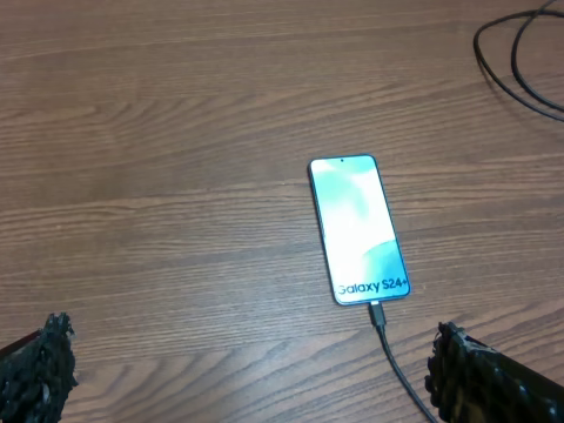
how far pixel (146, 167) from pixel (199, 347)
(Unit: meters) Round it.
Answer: 0.19 meters
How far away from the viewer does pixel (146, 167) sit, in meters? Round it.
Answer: 0.40 meters
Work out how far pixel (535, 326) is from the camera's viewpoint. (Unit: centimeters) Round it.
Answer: 39 centimeters
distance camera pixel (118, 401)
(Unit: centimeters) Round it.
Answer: 31 centimeters
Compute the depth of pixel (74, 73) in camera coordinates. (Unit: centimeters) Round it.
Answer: 44 centimeters
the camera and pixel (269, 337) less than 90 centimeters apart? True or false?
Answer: True
